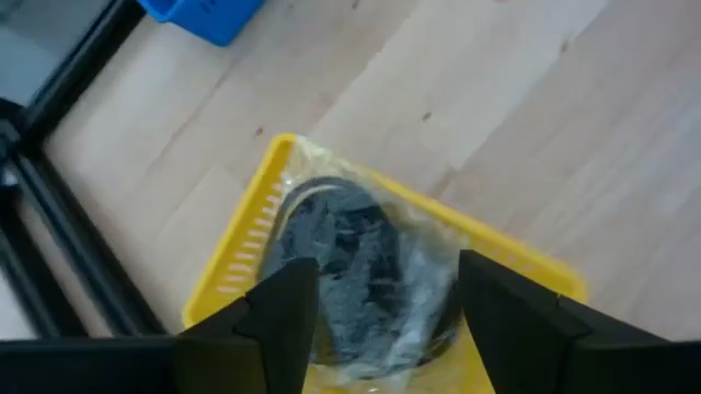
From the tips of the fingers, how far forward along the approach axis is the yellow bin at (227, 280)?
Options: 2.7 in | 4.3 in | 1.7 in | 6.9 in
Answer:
2.7 in
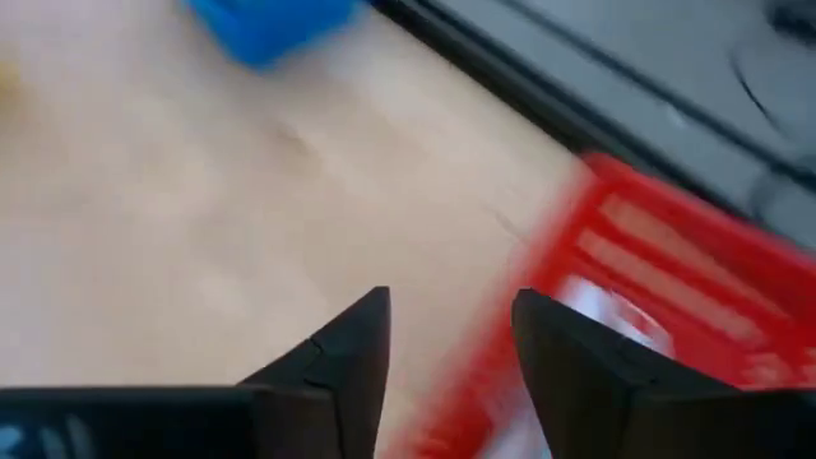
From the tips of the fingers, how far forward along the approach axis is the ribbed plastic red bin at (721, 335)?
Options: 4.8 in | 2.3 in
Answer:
2.3 in
